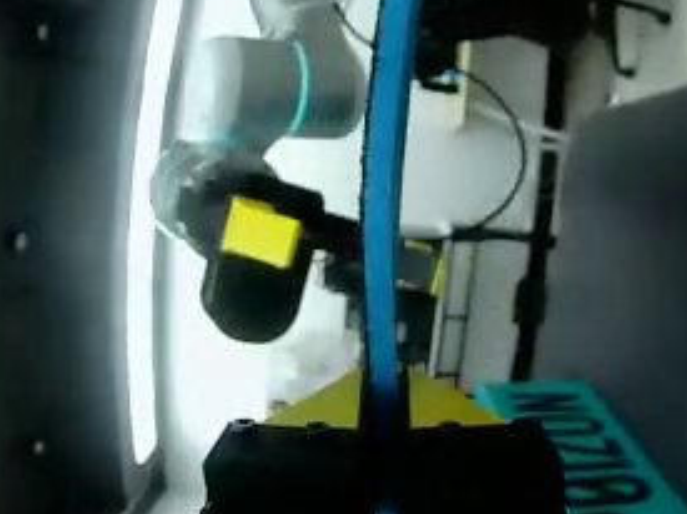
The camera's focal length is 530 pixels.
Given the spot at pixel (151, 56) and the spot at pixel (231, 300), return the one farther from the camera.

the spot at pixel (151, 56)

From the spot at pixel (341, 180), how far is the spot at pixel (23, 210)? Answer in feet.

7 feet

How far from the spot at pixel (231, 300) is the spot at pixel (151, 56)? Answer in feet.

9 feet

depth from camera for the spot at pixel (525, 298)
Answer in feet.

10 feet

Which one is deeper in the image, the spot at pixel (186, 378) or the spot at pixel (23, 210)?

the spot at pixel (186, 378)

I want to know how far the spot at pixel (341, 180) is from the camera. Answer in feet.

10 feet

distance from the spot at pixel (525, 298) to the spot at pixel (186, 378)? Answer in feet.

8 feet

Give the depth of the spot at pixel (513, 283) relative to the camera. Answer in feet.

10 feet

